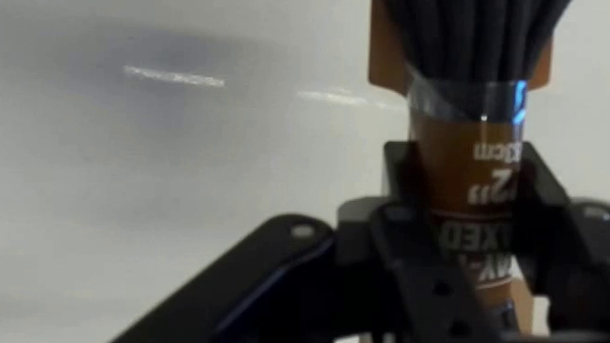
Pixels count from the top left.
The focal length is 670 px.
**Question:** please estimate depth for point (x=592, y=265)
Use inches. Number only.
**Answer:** 4.1

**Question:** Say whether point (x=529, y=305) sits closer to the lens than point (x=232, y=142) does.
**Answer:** Yes.

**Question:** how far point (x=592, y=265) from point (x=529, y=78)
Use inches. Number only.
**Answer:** 2.3

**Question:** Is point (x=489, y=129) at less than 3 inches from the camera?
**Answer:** No.

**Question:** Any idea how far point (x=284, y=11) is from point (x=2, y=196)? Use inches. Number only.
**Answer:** 4.5

